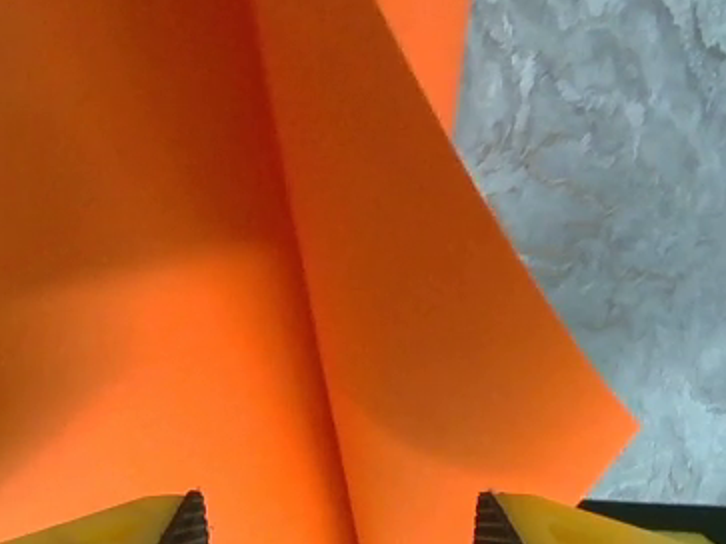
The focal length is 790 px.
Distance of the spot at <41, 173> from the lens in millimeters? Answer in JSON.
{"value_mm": 91}

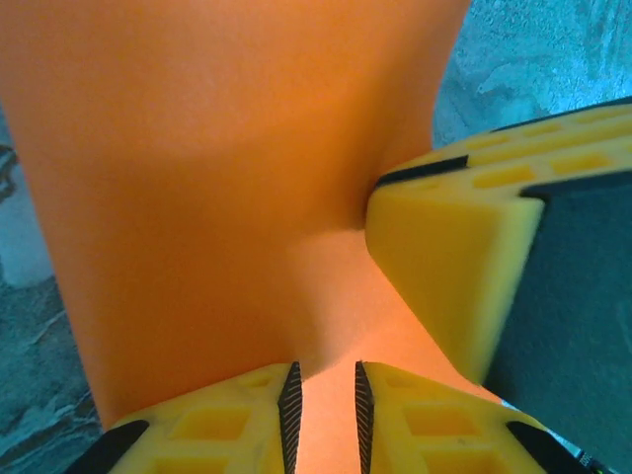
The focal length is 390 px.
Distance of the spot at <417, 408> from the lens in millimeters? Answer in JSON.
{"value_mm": 68}

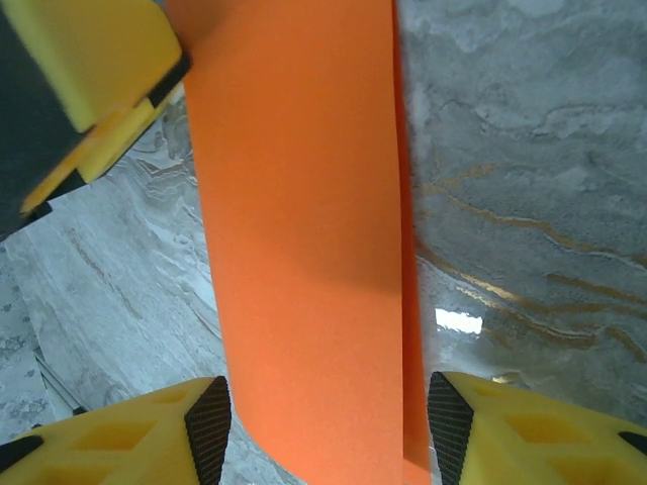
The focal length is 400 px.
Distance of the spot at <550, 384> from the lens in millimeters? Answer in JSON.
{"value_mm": 90}

